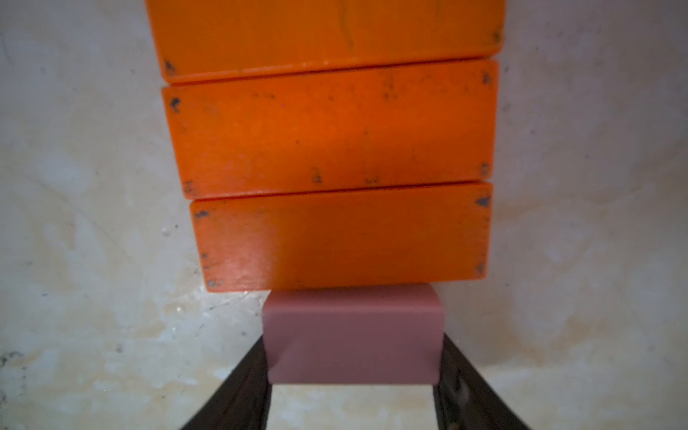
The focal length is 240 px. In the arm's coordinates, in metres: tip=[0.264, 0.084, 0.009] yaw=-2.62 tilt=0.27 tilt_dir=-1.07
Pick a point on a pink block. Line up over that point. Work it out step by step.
Pink block: pixel (353, 335)
Going straight down, the gripper lands at: (346, 350)
Gap right in the image ≈ 0.002 m
Gap up in the image ≈ 0.016 m
Image right, in the arm's axes = (cos(yaw), sin(yaw)) = (cos(-2.62), sin(-2.62)) = (-0.867, -0.498)
Image up, in the arm's axes = (-sin(yaw), cos(yaw)) = (0.498, -0.867)
Move = gap right × image right + gap up × image up = 0.002 × (-0.867, -0.498) + 0.016 × (0.498, -0.867) = (0.006, -0.015) m
New position = tip + move = (0.264, 0.084) + (0.006, -0.015) = (0.270, 0.069) m
Distance to move = √(0.006² + (-0.015)²) = 0.016 m
Already lined up (within 0.02 m)? 0.016 < 0.02, so yes
